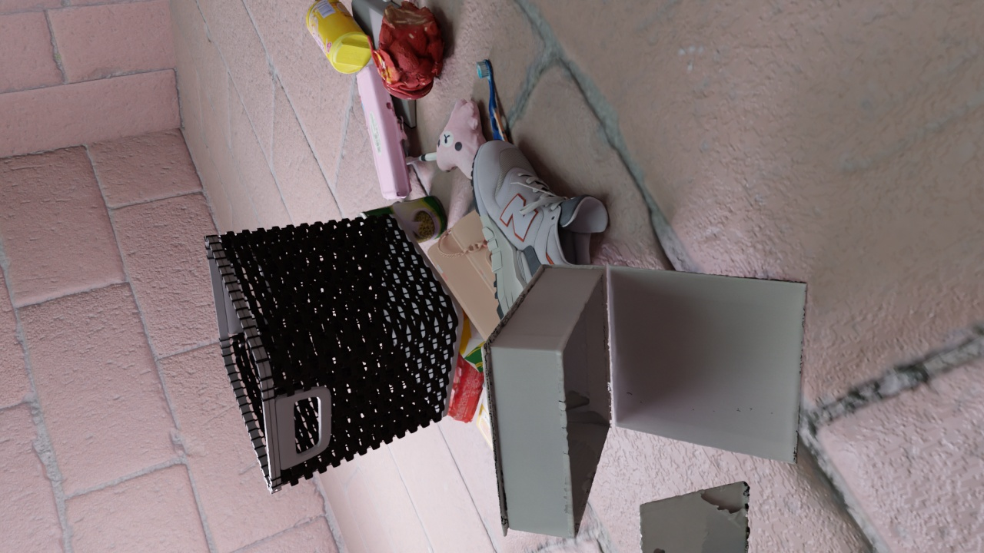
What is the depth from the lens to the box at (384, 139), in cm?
109.6
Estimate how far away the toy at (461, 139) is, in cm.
87.9
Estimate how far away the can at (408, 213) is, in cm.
104.7
